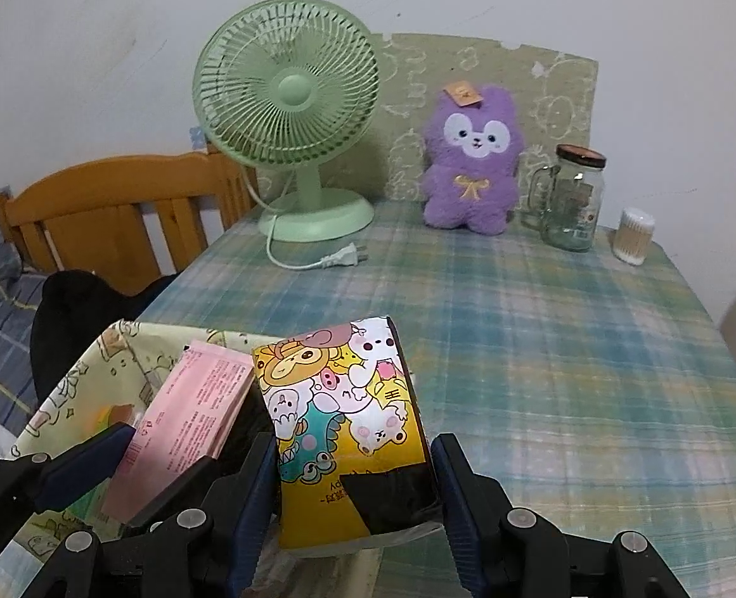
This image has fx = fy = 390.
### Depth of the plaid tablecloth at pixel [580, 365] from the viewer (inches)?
12.7

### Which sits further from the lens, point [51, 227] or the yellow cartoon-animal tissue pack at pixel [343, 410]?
point [51, 227]

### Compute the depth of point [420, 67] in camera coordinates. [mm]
523

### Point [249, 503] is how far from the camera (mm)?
80

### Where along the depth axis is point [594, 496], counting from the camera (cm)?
21.4

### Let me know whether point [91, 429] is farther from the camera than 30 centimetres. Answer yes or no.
No

